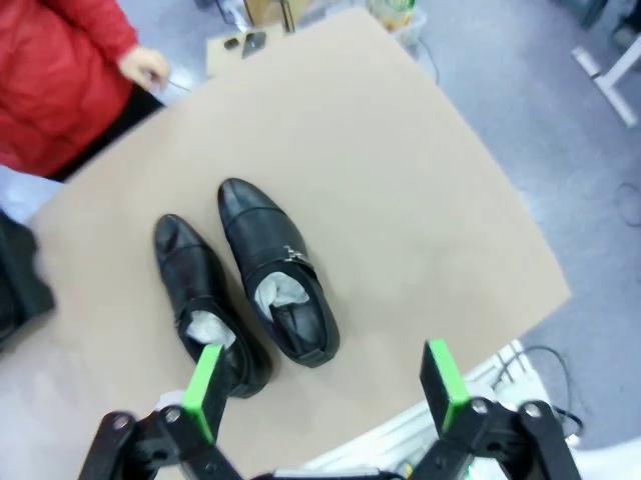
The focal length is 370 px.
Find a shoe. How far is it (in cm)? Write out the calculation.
Pixel: (283, 290)
Edges: (243, 284), (308, 259)
Size in the image = √((308 - 243)² + (284 - 259)²) = 70 px
Actual size ≈ 7.8 cm
Distance from the camera = focal length · actual size / size in the image = 370 · 7.8 / 70 = 41.2 cm
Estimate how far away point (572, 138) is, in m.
1.369
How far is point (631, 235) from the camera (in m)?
1.262
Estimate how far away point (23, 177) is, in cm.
163.4
